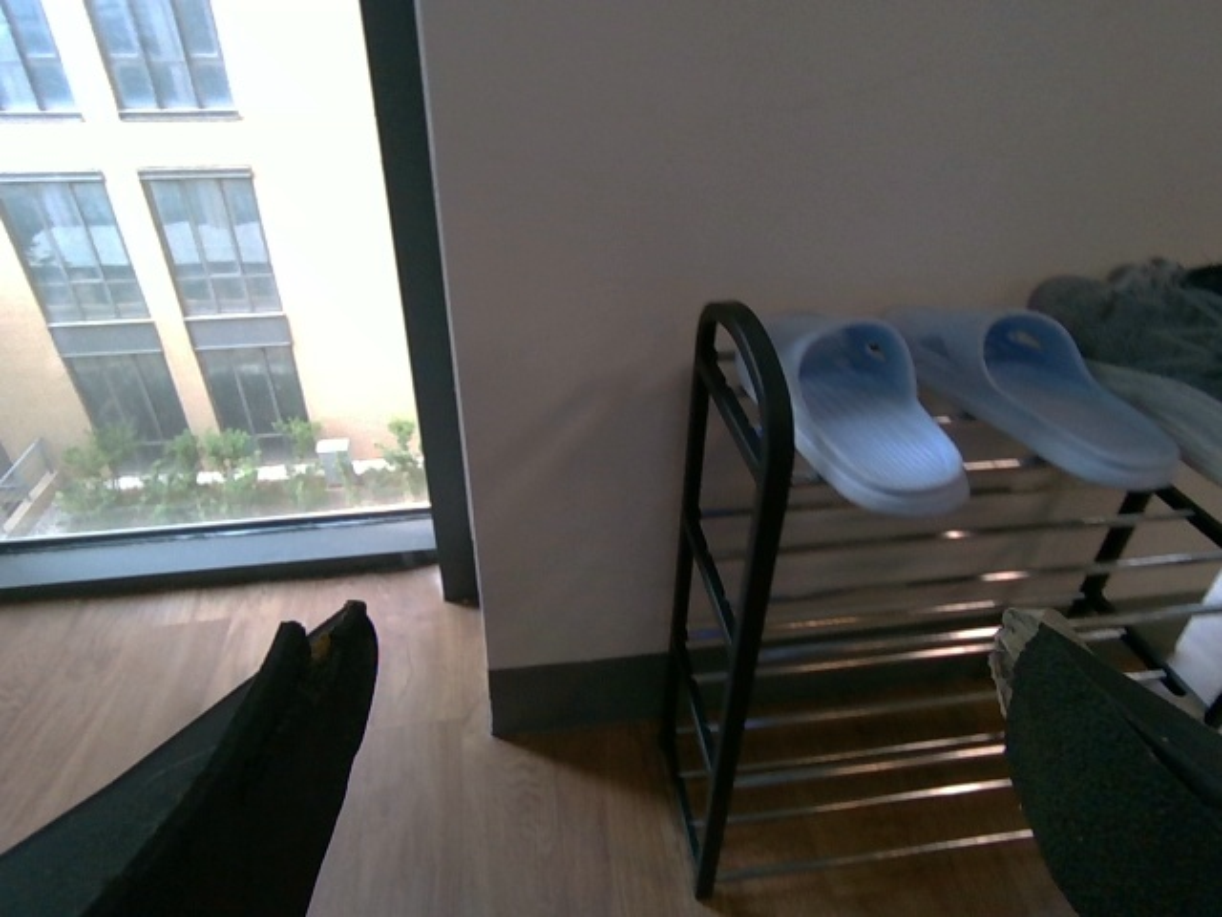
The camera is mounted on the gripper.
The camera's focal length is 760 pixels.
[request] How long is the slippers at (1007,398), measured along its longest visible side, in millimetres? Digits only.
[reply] 196
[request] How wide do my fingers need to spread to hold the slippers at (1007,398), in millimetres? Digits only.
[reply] 82
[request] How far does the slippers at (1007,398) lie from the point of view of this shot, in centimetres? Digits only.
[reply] 50
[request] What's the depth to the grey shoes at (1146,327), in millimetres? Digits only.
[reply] 515
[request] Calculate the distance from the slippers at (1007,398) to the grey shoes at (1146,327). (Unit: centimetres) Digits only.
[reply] 12
